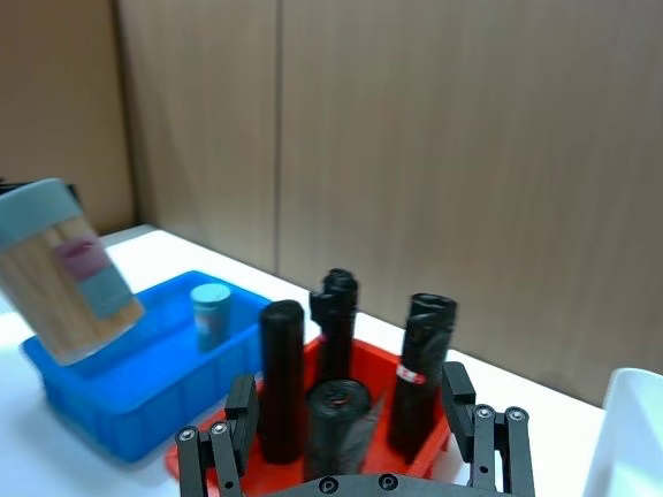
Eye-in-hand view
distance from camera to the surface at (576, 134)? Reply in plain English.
The camera sees the surface at (576, 134) at a depth of 47.2 centimeters.
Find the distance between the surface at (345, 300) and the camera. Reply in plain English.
Along the camera's viewing axis, the surface at (345, 300) is 46.3 centimeters out.
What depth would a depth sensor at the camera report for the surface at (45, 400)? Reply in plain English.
The z-distance from the camera to the surface at (45, 400) is 50.3 centimeters.
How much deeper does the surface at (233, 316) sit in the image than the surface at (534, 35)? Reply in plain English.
From the camera, the surface at (233, 316) is more distant than the surface at (534, 35) by 14.9 centimeters.
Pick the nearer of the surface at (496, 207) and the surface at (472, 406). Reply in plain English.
The nearer to the camera, of the surface at (496, 207) and the surface at (472, 406), is the surface at (472, 406).
